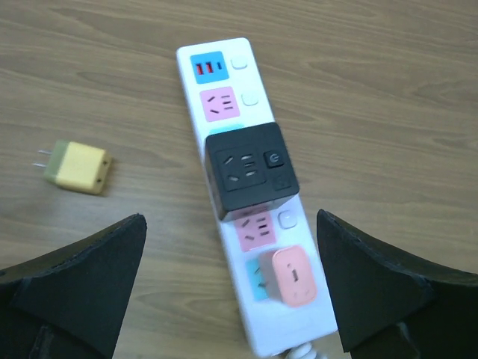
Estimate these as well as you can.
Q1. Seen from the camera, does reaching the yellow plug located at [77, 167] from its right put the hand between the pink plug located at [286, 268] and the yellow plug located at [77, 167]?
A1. Yes.

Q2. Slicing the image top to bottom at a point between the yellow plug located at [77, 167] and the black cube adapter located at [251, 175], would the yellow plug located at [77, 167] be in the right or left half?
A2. Left.

